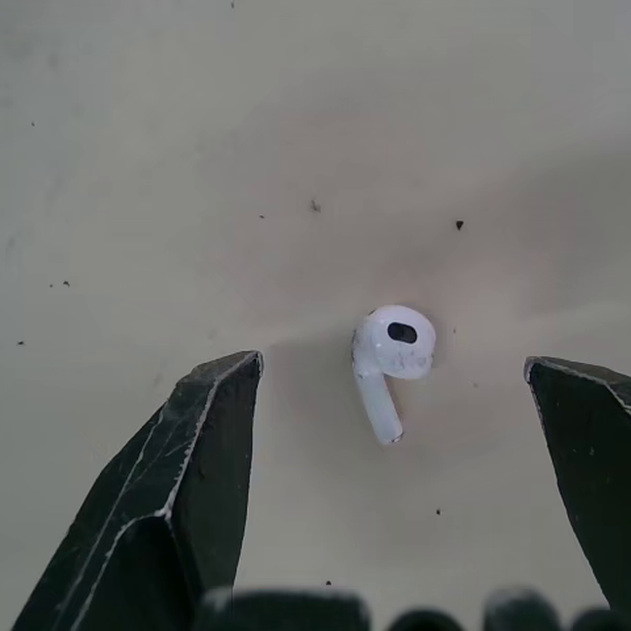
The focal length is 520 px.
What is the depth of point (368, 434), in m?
0.121
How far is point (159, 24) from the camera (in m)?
0.107
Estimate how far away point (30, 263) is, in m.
0.115
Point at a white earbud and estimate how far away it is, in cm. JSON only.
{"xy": [393, 342], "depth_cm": 11.2}
